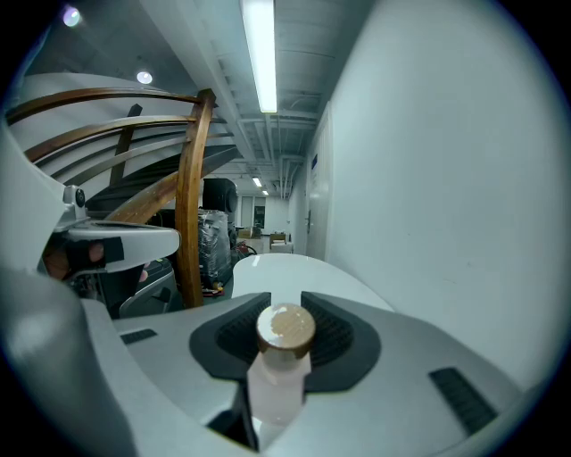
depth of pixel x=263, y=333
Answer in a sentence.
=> That's 68 millimetres.
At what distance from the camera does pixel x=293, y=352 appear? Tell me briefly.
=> Roughly 62 millimetres.
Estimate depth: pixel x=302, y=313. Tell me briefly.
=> Roughly 79 millimetres from the viewpoint.
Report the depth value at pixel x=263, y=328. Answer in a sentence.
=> That's 70 millimetres.
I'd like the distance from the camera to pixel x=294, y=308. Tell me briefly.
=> Maybe 81 millimetres.
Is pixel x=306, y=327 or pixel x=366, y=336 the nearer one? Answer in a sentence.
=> The nearer one is pixel x=366, y=336.
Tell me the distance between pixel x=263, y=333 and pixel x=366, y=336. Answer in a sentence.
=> That's roughly 56 millimetres.
